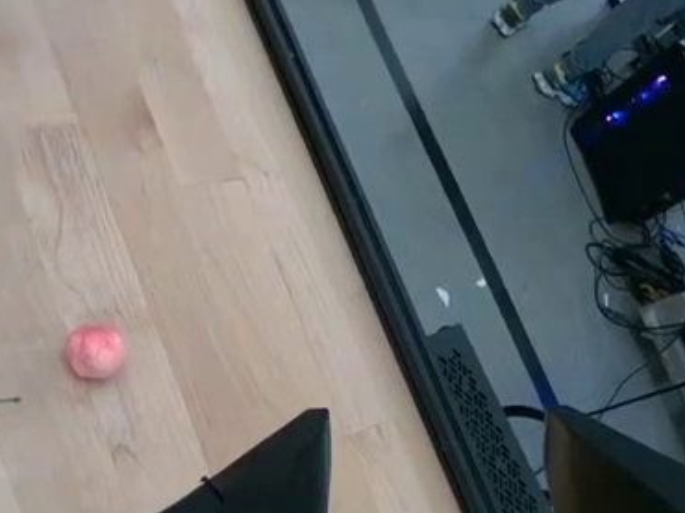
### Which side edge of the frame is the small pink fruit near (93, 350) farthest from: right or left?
right

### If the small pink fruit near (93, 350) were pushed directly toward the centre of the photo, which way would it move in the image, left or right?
right

